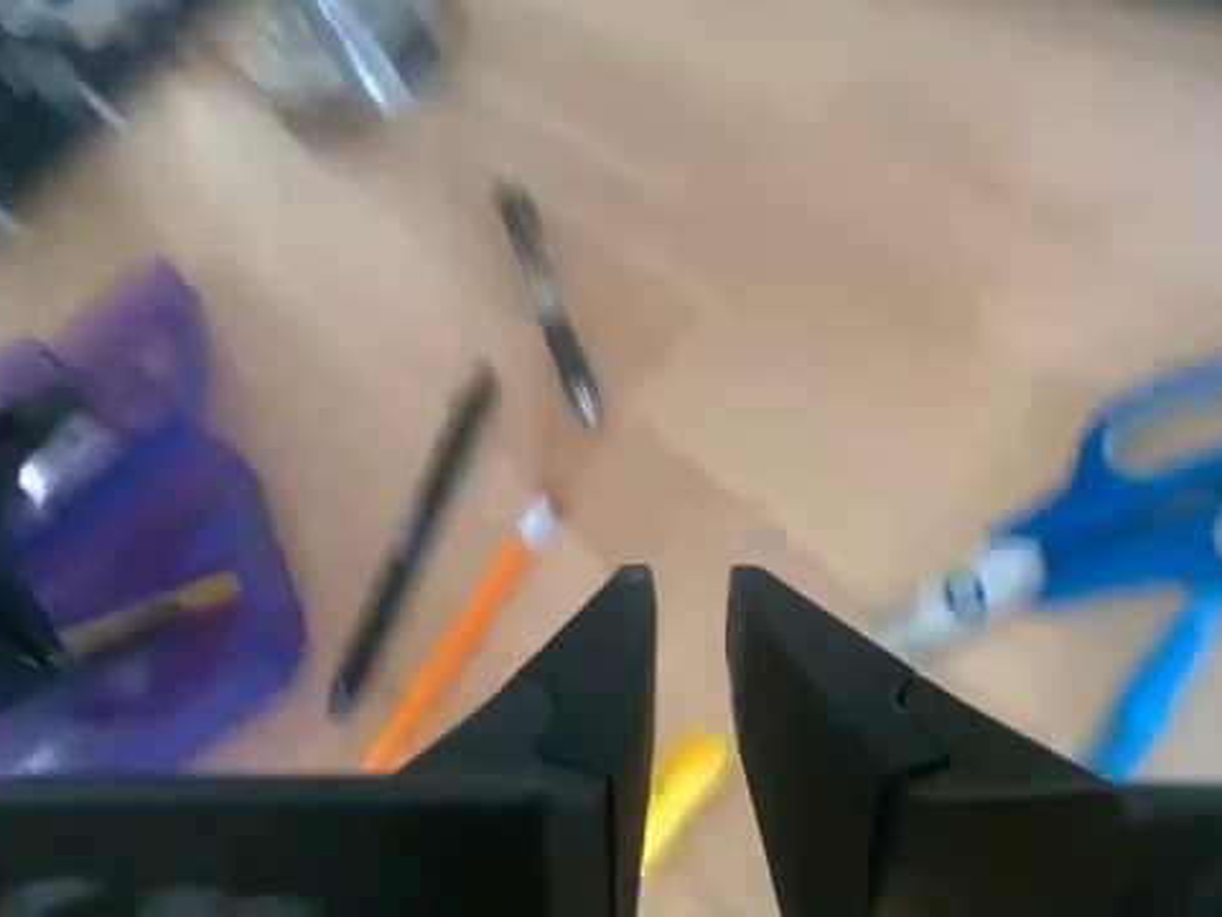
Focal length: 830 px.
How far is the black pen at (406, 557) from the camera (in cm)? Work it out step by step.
Actual size: about 14.5 cm
Opposite edges: (338, 717), (487, 368)
Apparent size = sqrt((487 - 338)^2 + (717 - 368)^2) = 379 px
Distance from the camera = focal length * actual size / apparent size = 830 * 14.5 / 379 = 31.8 cm
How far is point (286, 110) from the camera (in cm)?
47.5
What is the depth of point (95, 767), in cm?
32.8
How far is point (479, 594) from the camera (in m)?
0.294
